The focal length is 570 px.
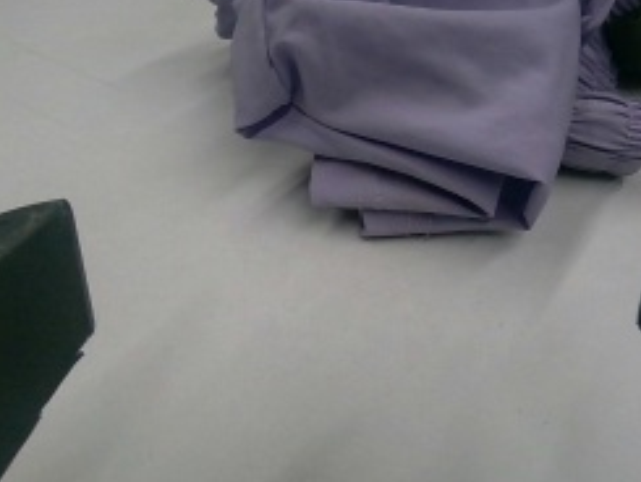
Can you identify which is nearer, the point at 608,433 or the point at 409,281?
the point at 608,433

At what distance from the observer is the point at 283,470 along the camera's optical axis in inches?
4.81

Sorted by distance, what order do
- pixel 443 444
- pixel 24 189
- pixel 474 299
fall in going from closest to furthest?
pixel 443 444, pixel 474 299, pixel 24 189

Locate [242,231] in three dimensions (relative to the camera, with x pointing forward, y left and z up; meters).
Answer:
(0.178, 0.024, 0.003)

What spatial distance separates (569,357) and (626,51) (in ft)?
0.464

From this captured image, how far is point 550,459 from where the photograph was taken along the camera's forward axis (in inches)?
4.78

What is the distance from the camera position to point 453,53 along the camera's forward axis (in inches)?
6.17

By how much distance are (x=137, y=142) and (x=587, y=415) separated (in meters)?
0.174

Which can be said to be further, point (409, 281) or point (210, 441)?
point (409, 281)

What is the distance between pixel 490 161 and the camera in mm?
155

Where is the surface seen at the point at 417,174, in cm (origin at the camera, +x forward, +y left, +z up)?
(16.6, -2.8, 1.9)

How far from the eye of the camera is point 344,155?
171mm

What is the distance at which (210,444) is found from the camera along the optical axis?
5.02 inches

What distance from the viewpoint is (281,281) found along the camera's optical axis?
6.38 inches

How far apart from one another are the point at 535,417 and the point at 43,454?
0.368ft

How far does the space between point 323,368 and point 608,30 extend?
0.177 metres

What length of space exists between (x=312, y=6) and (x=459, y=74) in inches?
1.76

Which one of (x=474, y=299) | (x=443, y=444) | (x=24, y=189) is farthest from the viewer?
(x=24, y=189)

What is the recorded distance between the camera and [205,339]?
14.8 cm

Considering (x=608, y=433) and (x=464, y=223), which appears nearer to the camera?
(x=608, y=433)

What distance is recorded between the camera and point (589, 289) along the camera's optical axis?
0.512 feet

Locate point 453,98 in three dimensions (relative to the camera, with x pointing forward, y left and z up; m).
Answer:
(0.160, -0.038, 0.040)

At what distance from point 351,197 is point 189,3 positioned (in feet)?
0.631
